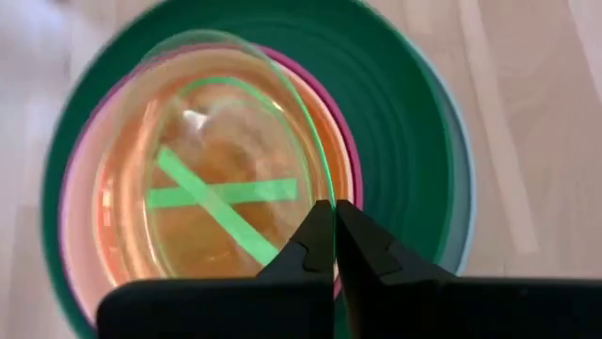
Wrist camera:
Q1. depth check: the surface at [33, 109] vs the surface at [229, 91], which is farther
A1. the surface at [33, 109]

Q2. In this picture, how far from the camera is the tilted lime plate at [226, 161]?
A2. 17 cm

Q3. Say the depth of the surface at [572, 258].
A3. 16 cm

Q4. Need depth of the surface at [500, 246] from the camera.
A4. 17 cm

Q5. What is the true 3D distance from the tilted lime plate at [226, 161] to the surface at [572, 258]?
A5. 19 cm

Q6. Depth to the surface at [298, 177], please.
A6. 16 cm

